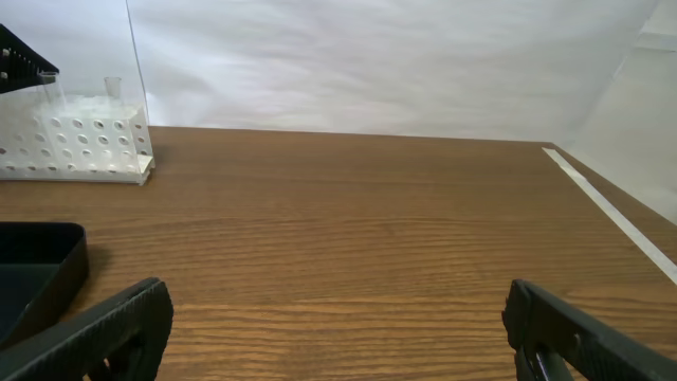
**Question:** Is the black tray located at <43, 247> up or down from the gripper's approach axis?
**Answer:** Down

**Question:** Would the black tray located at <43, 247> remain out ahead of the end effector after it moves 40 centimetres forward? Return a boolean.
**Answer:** False

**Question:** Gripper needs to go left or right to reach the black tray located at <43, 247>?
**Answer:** Left

